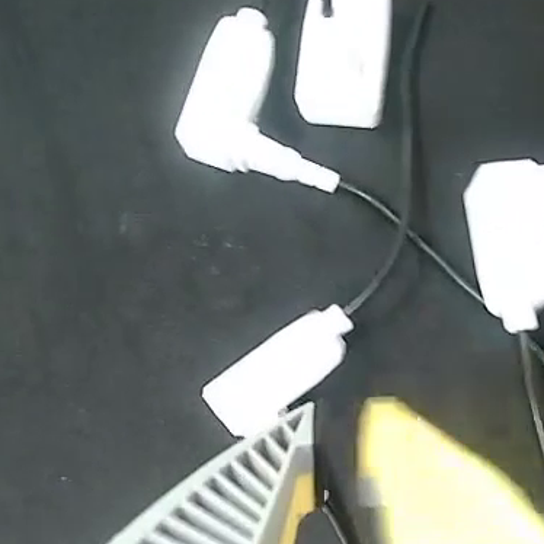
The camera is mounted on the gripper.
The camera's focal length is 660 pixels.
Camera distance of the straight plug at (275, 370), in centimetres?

About 22.6 cm

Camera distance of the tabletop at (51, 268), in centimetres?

About 26.5 cm

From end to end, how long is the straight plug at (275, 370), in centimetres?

About 5.7 cm

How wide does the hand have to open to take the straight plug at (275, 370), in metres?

About 0.023 m

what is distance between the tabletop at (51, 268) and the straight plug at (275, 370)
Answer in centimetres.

About 10.9 cm

